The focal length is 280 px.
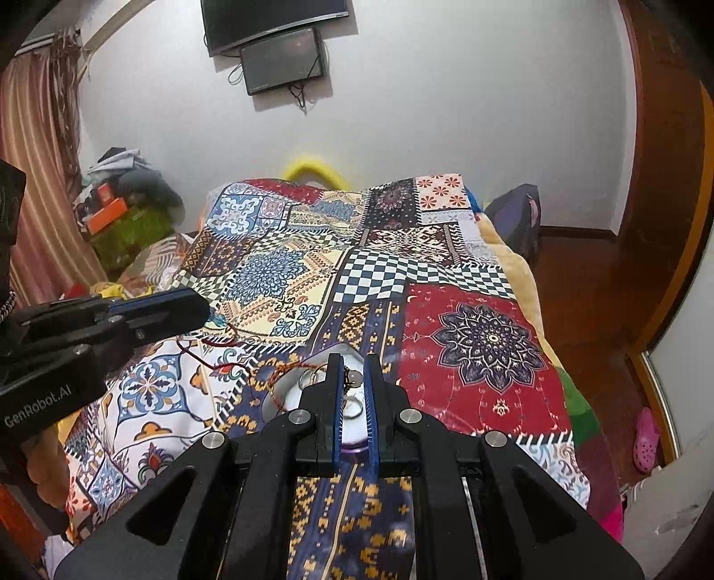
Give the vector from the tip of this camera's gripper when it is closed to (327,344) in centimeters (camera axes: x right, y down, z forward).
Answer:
(-2.2, 1.4, 14.8)

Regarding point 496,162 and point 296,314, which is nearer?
point 296,314

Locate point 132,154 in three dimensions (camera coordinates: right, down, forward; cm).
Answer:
(-135.7, -88.7, 116.5)

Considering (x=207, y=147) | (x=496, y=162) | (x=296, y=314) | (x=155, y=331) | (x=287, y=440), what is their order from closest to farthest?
(x=287, y=440), (x=155, y=331), (x=296, y=314), (x=496, y=162), (x=207, y=147)

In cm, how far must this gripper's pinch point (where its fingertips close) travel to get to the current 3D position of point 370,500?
10.3

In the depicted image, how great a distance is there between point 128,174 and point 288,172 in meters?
1.037

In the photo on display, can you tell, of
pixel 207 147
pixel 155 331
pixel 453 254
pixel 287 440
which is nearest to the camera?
pixel 287 440

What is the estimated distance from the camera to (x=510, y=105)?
97.3cm

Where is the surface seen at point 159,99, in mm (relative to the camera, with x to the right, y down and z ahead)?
(-1148, -1187, 1054)

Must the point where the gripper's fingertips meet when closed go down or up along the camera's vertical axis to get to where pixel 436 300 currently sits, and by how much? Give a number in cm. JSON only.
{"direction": "up", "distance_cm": 3.0}

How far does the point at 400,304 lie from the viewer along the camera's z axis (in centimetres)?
30.2

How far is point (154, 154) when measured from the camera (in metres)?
1.294

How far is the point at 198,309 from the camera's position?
0.119m

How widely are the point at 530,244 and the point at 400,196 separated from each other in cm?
90.1

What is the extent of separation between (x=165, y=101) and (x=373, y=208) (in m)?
1.535

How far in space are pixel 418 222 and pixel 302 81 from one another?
1.048 m

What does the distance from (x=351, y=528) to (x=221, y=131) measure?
5.529 ft

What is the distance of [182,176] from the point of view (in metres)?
1.403

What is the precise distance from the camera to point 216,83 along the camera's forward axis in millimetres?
1033

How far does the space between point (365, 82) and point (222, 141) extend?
843 millimetres

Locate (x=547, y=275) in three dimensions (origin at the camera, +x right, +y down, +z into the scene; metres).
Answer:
(1.070, -0.104, 1.199)

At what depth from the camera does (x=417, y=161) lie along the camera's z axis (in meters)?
1.268

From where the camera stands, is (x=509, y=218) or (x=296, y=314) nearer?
(x=296, y=314)

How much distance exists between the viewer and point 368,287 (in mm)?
347

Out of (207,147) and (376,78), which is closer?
(376,78)

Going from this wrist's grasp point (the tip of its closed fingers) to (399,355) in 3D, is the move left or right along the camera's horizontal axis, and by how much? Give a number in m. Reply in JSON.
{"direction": "right", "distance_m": 0.047}

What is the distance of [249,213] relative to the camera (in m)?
0.638
